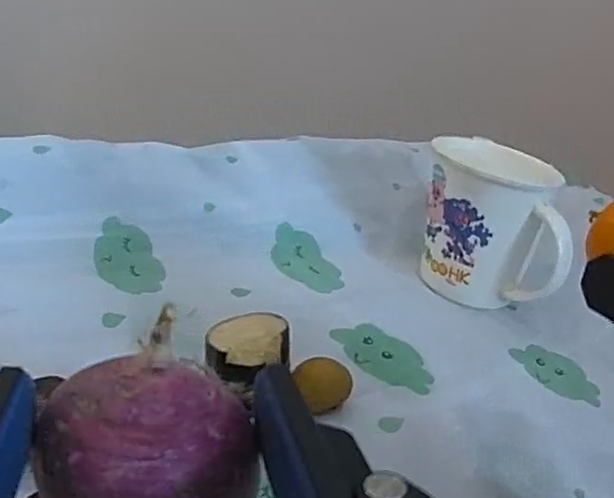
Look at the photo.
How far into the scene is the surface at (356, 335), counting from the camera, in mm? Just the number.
324
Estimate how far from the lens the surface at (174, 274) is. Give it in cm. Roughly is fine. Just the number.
35
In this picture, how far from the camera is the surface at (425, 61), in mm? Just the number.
1227
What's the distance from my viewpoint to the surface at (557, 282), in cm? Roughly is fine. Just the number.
35
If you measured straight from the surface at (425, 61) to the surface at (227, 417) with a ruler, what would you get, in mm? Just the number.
1241
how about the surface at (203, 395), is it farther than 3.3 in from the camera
yep
